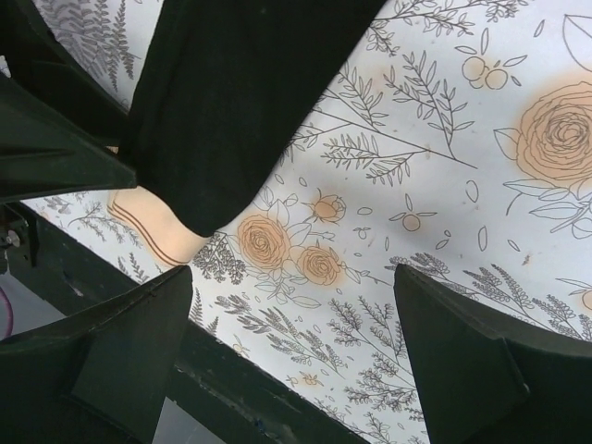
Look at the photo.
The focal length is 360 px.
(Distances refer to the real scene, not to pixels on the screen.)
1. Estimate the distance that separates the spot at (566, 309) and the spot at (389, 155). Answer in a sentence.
A straight line from the spot at (566, 309) to the spot at (389, 155) would be 11.2 centimeters long.
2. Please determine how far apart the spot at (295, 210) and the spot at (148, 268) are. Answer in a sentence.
In the real scene, the spot at (295, 210) and the spot at (148, 268) are separated by 15.9 centimeters, point to point.
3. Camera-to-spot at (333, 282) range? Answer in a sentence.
The depth of the spot at (333, 282) is 22.7 centimeters.
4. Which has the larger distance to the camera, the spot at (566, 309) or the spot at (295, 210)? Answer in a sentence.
Given the spot at (566, 309) and the spot at (295, 210), the farther one from the lens is the spot at (295, 210).
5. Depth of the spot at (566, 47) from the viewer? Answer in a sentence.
Along the camera's viewing axis, the spot at (566, 47) is 13.9 centimeters out.
